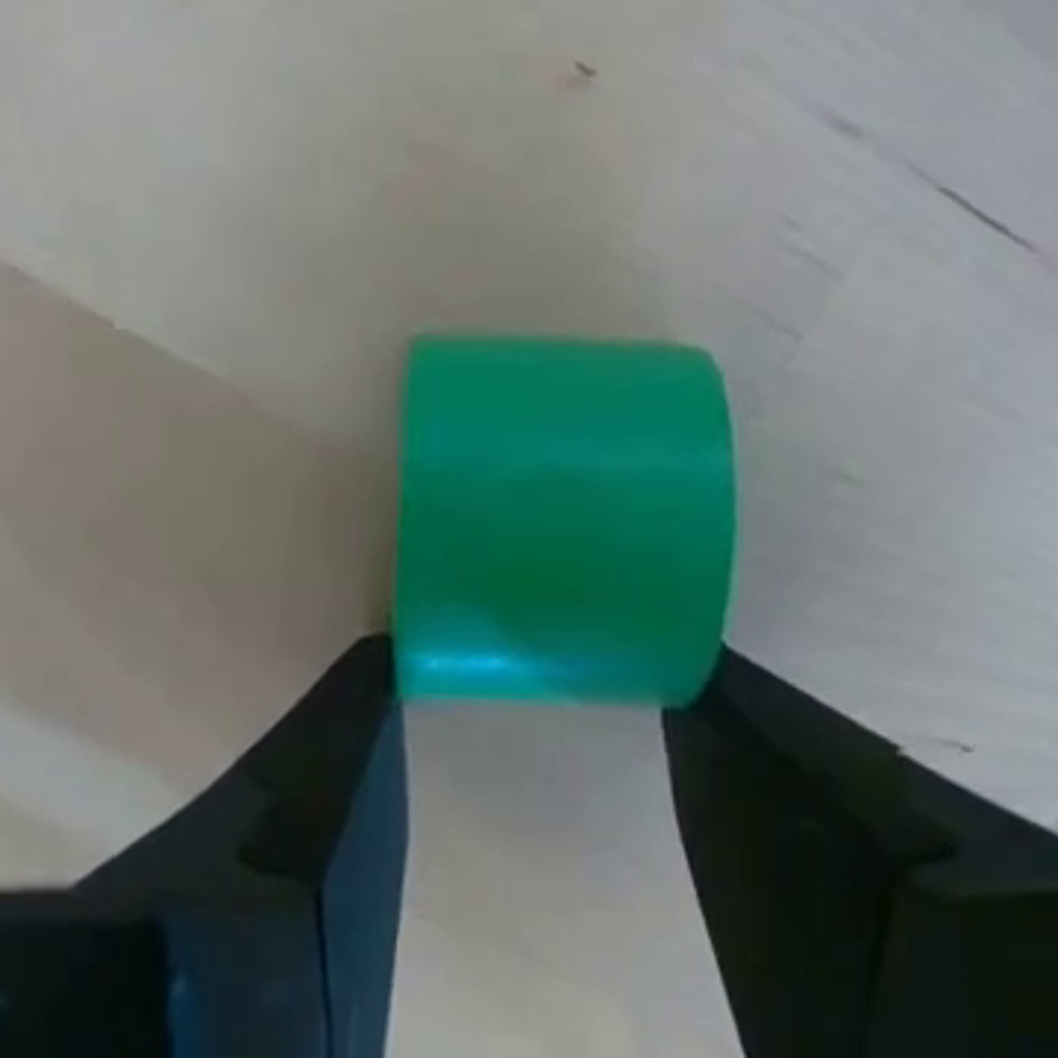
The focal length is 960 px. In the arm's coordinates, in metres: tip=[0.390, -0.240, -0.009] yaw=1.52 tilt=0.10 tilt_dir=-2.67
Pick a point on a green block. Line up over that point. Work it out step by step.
Green block: at (562, 559)
Going straight down, the gripper lands at: (531, 685)
Offset right in the image ~ 0.002 m
Offset up in the image ~ 0.022 m
Image right, in the arm's axes = (cos(yaw), sin(yaw)) = (cos(1.52), sin(1.52)) = (0.051, 0.999)
Image up, in the arm's axes = (-sin(yaw), cos(yaw)) = (-0.999, 0.051)
Move = offset right * image right + offset up * image up = 0.002 * (0.051, 0.999) + 0.022 * (-0.999, 0.051) = (-0.022, 0.003) m
Goal = tip + move = (0.390, -0.240) + (-0.022, 0.003) = (0.368, -0.237) m
Length of the move = sqrt((-0.022)**2 + 0.003**2) = 0.022 m
Lined up already (within 0.02 m)? 0.022 >= 0.02, so no
